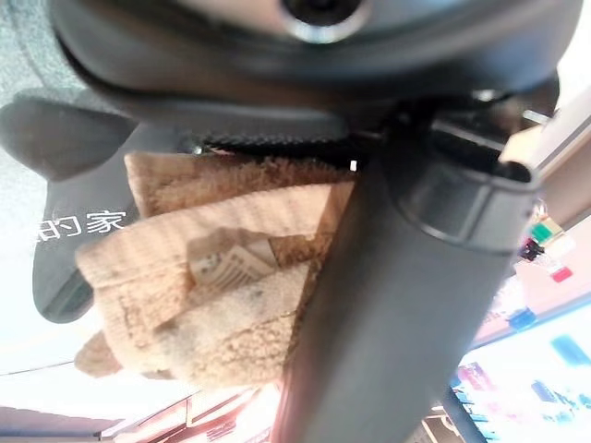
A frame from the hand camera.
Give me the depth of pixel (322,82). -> Somewhere near 0.053 m.
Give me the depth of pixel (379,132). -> Somewhere near 0.061 m.
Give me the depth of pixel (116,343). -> Somewhere near 0.083 m.
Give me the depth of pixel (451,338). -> Somewhere near 0.061 m.
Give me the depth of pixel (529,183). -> Somewhere near 0.052 m.
